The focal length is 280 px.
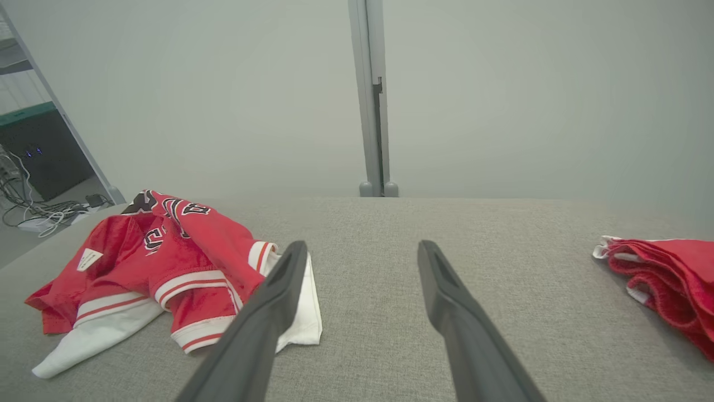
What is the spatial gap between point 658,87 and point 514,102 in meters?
0.272

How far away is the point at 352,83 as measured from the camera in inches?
25.35

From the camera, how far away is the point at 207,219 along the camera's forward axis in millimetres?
281

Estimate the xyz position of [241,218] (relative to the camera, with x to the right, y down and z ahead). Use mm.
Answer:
(-181, -9, 435)

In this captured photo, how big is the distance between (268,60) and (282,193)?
14.59 inches

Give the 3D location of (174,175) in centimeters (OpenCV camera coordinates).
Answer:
(-61.3, -16.5, 92.3)

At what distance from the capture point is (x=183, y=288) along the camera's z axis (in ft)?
0.833

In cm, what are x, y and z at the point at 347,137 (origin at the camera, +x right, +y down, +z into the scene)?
(-2.1, -22.6, 72.3)

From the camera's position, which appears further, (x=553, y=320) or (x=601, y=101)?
(x=601, y=101)

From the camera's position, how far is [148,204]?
0.344 m

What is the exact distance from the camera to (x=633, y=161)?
59.7cm

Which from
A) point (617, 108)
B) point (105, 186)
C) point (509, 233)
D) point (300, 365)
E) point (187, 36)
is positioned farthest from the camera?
point (105, 186)

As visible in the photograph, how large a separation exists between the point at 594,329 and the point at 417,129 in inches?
21.82

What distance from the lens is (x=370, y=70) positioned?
626 mm

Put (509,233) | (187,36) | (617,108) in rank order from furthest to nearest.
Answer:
(187,36)
(617,108)
(509,233)

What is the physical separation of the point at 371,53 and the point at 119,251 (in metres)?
0.589

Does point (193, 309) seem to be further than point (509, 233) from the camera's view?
No

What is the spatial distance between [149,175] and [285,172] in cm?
52.1

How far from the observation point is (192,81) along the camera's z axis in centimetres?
71.9

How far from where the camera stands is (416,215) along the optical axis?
393mm

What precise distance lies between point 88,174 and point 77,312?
7.835ft

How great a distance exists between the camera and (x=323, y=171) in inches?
31.37

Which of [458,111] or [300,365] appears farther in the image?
[458,111]
